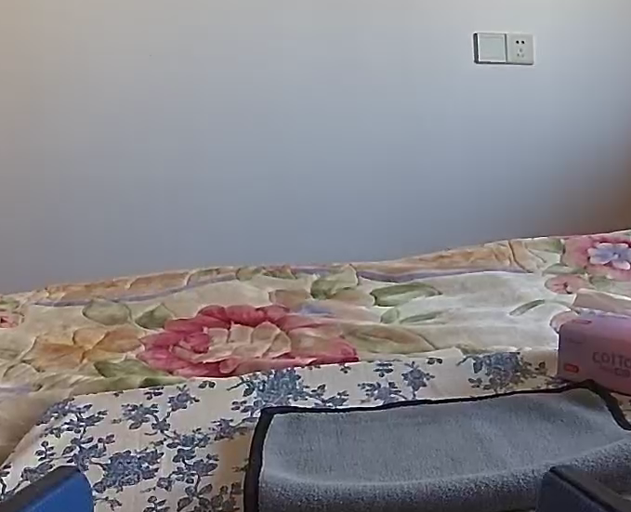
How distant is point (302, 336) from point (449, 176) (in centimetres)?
110.3

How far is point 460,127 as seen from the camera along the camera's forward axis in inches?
71.24

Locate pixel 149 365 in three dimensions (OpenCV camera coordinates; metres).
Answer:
(-0.191, 0.124, 0.772)

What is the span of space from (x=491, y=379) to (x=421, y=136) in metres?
1.251

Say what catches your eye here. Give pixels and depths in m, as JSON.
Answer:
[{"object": "black hem", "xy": [256, 467], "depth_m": 0.440}]

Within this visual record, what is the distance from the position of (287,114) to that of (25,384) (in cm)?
119.0

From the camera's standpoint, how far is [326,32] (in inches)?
68.25

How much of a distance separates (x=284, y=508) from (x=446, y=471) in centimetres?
12.2

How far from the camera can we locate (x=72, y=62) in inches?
66.57

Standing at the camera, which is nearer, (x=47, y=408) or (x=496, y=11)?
(x=47, y=408)

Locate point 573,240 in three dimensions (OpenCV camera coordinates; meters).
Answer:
(0.442, -0.032, 1.132)

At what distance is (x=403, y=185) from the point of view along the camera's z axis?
1.827 metres

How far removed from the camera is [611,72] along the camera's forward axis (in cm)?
180.7

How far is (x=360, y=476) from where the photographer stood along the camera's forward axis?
0.453 meters

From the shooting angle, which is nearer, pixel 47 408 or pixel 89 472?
pixel 89 472

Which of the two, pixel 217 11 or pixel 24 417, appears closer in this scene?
pixel 24 417

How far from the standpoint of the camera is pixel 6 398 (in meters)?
0.667

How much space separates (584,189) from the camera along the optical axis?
1867 millimetres
